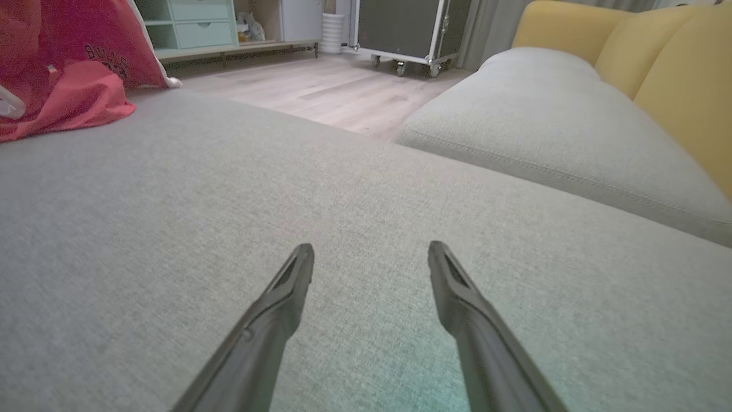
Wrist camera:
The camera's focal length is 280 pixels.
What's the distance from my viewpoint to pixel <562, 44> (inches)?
About 79.1in.
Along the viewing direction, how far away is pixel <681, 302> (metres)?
About 0.160m.
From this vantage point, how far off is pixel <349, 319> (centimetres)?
About 13.2cm.
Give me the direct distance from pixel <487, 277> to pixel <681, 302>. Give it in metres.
About 0.123m.
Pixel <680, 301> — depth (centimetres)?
About 16.0cm.
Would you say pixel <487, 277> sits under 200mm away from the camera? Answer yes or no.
Yes.
